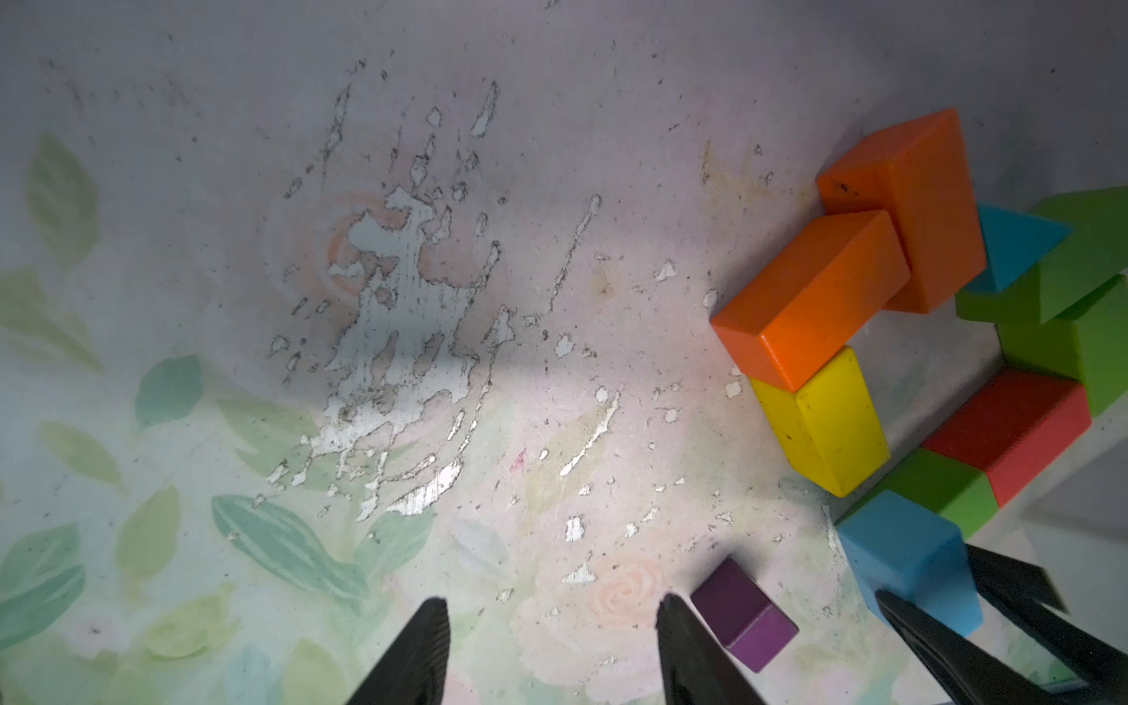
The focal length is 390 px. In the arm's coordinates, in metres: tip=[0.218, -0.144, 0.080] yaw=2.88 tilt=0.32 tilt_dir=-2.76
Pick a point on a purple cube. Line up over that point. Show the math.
Purple cube: pixel (744, 617)
Going straight down, the gripper lands at: (513, 456)
Offset right in the picture ≈ 0.096 m
Offset up in the picture ≈ -0.074 m
Picture right, in the arm's axes = (cos(yaw), sin(yaw)) = (cos(2.88), sin(2.88)) = (-0.966, 0.259)
Picture up, in the arm's axes = (-sin(yaw), cos(yaw)) = (-0.259, -0.966)
Move = offset right × picture right + offset up × picture up = 0.096 × (-0.966, 0.259) + (-0.074) × (-0.259, -0.966) = (-0.074, 0.096) m
Goal = tip + move = (0.218, -0.144) + (-0.074, 0.096) = (0.144, -0.048) m
Length of the move = √((-0.074)² + 0.096²) = 0.121 m
Lined up before moving (within 0.02 m)? 0.121 ≥ 0.02, so no
